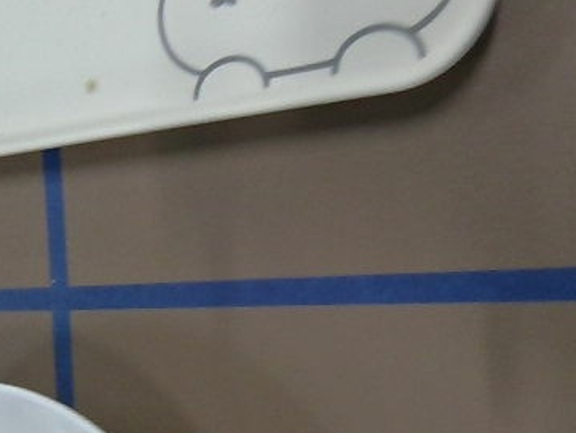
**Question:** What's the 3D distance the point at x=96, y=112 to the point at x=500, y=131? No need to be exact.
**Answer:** 16 cm

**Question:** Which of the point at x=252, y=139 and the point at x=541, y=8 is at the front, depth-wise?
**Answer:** The point at x=541, y=8

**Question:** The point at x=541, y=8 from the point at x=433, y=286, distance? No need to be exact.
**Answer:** 9 cm

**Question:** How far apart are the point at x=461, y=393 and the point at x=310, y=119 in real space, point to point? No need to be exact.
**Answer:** 11 cm

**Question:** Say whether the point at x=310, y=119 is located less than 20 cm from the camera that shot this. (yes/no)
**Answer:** No

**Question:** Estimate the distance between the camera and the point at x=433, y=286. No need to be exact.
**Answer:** 24 cm

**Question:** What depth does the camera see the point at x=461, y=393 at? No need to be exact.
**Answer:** 23 cm

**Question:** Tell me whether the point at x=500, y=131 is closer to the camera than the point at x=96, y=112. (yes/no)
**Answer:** Yes

